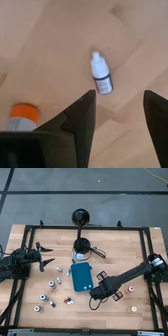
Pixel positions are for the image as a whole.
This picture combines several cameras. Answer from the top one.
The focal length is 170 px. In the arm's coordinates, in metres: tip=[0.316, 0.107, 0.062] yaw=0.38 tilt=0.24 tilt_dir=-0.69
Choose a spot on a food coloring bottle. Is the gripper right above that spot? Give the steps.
Food coloring bottle: at (101, 78)
Going straight down, the gripper lands at: (104, 52)
Offset right in the picture ≈ -0.005 m
Offset up in the picture ≈ -0.023 m
Picture right, in the arm's axes = (cos(yaw), sin(yaw)) = (cos(0.38), sin(0.38)) = (0.929, 0.371)
Picture up, in the arm's axes = (-sin(yaw), cos(yaw)) = (-0.371, 0.929)
Move = offset right * picture right + offset up * picture up = -0.005 * (0.929, 0.371) + (-0.023) * (-0.371, 0.929) = (0.004, -0.023) m
Target = tip + move = (0.316, 0.107) + (0.004, -0.023) = (0.320, 0.084) m
Distance to move = sqrt(0.004^2 + (-0.023)^2) = 0.023 m
Lined up (within 0.02 m)? 0.023 >= 0.02, so no
